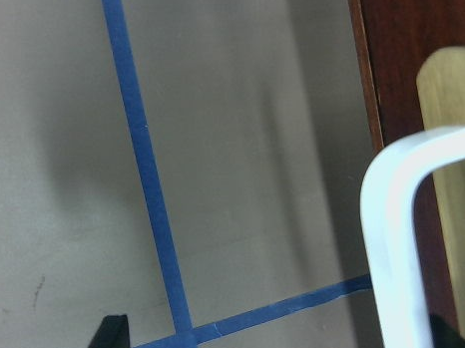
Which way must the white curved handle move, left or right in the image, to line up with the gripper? left
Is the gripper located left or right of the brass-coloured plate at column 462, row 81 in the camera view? left
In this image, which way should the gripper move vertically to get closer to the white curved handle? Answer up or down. up
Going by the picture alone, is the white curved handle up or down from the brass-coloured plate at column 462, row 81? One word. down
